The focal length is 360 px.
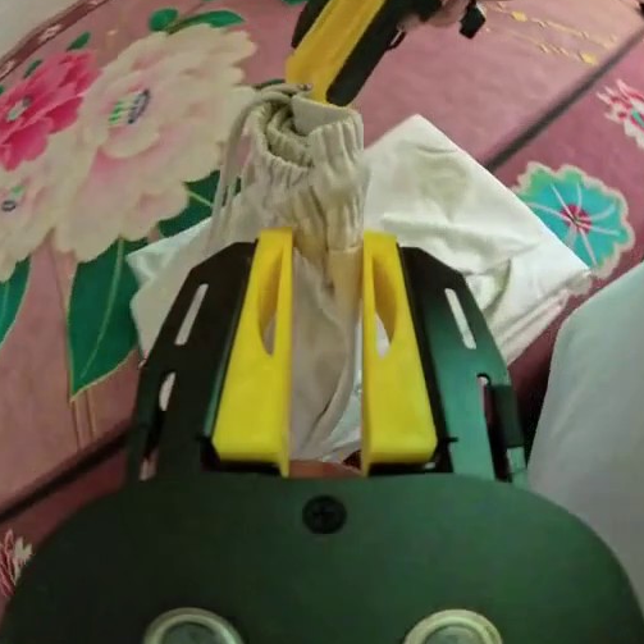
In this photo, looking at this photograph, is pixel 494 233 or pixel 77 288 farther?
pixel 77 288

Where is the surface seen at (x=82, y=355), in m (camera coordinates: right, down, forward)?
(-0.264, 0.049, 0.356)

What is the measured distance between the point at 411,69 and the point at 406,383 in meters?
0.494

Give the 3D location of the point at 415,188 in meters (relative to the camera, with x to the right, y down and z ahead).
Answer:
(0.087, -0.121, 0.310)

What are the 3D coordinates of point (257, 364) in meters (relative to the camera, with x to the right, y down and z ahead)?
(-0.014, 0.010, 0.081)

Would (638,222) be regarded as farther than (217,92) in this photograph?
No

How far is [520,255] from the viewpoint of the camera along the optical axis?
0.904 feet

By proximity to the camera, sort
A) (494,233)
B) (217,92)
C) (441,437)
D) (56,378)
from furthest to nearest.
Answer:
(217,92)
(56,378)
(494,233)
(441,437)

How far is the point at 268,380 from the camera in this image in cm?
7.8

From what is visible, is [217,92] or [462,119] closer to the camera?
[462,119]

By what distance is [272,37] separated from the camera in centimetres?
48.9

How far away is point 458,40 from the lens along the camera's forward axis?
0.415m

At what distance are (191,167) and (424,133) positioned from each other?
0.288 metres

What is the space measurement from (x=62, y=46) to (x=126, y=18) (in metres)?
0.242

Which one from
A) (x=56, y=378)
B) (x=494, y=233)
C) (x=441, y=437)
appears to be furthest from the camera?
(x=56, y=378)

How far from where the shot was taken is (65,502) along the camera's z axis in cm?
31.0

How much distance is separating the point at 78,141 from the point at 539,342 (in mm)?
725

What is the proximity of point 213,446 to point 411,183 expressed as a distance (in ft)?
1.000

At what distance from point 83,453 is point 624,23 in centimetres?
109.2

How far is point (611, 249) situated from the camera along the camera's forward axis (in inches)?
11.64

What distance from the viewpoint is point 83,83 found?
1.836 ft

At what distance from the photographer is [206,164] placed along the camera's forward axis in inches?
15.98

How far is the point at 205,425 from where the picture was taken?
0.230ft
